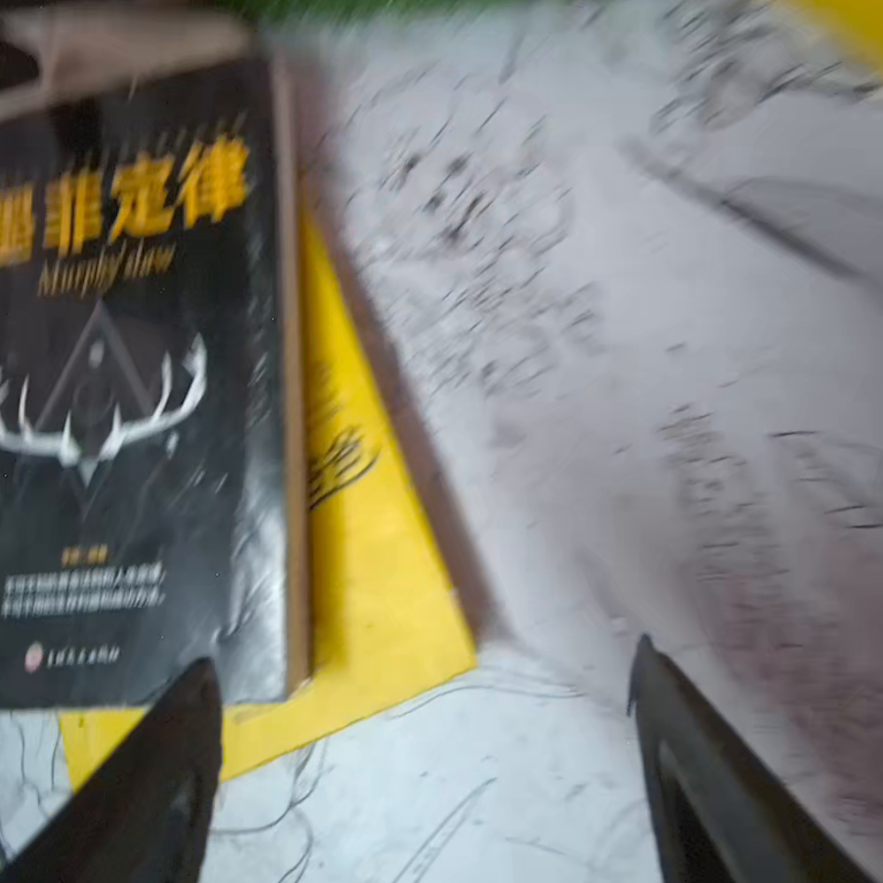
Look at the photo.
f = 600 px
<question>Is the gripper's left side, from the camera's view, the side facing the black book at (108,518)? Answer in JSON.</question>
<answer>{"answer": "yes"}</answer>
<question>If this photo were mirrored left-to-right, would the black book at (108,518) then appear to the left of the yellow book at (391,637)? Answer in JSON.</question>
<answer>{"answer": "no"}</answer>
